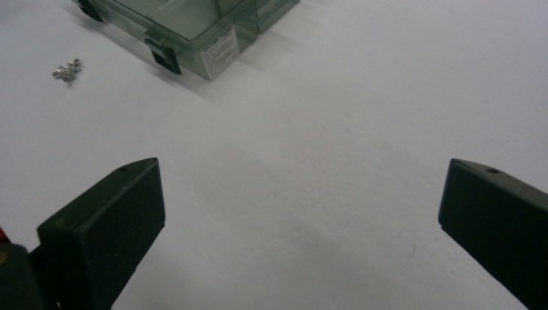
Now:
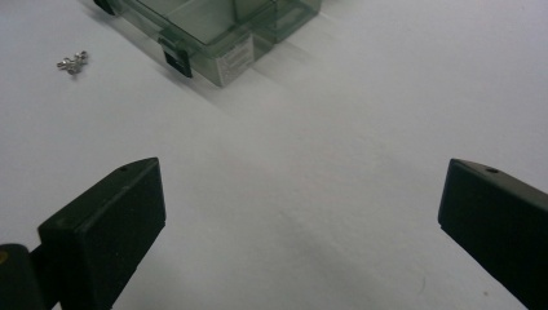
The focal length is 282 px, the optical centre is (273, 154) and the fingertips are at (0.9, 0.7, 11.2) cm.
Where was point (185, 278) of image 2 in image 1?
[190, 273]
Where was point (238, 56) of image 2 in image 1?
[222, 48]
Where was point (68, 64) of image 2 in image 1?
[63, 73]
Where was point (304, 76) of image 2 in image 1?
[289, 63]
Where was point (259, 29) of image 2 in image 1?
[240, 20]
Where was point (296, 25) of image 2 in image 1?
[277, 13]
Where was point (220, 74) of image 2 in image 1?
[206, 67]
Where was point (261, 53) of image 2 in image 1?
[246, 44]
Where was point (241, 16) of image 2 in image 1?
[223, 10]
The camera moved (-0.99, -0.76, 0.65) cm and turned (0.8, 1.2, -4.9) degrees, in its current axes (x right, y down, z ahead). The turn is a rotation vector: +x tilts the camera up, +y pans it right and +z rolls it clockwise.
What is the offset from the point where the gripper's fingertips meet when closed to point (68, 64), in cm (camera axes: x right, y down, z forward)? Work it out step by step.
Same point in image 1: (63, 73)
Lens distortion: small
Without the rotation = (63, 73) rotated by (-0.8, -1.2, 4.9) degrees = (62, 58)
Disparity in x = 62 - 68 = -6 px, too small to triangulate
Depth by eye ≈ 23.0 cm
Right of the camera ≈ -16.9 cm
Down from the camera ≈ -7.4 cm
From the fingertips = (right, down, depth) - fingertips = (-16.9, -7.4, 23.0) - (0.9, 0.7, 11.2) = (-17.8, -8.1, 11.8) cm
If I closed now, would that point be between the fingertips? no
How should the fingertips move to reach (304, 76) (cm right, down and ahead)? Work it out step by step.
Same point in image 1: (289, 63)
Lens distortion: small
Without the rotation = (289, 63) rotated by (-0.8, -1.2, 4.9) degrees = (291, 69)
Disparity in x = 291 - 304 = -13 px
Pixels from centre = 291 - 273 = 18 px
Depth = (focal length · move right - pixels from centre · move ahead) / disparity = (282 · (-0.99) - 18 · 0.65) / (-13) = (-279.18 - 11.7) / (-13) = -290.88 / (-13) = 22.4 cm
Right of the camera = (x - centre x) · depth / focal length = (304 - 273) · 22.4 / 282 = 2.5 cm
Down from the camera = (y - centre y) · depth / focal length = (76 - 154) · 22.4 / 282 = -6.2 cm
From the fingertips = (right, down, depth) - fingertips = (2.5, -6.2, 22.4) - (0.9, 0.7, 11.2) = (1.6, -6.9, 11.2) cm
If I closed now, would that point be between the fingertips? no
